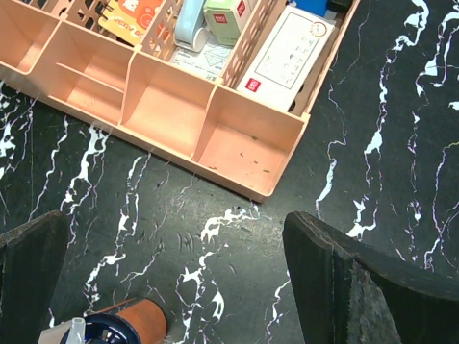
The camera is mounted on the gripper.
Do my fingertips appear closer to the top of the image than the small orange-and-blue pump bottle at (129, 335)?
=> Yes.
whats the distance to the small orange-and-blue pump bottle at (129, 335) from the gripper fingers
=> 13.3 cm.
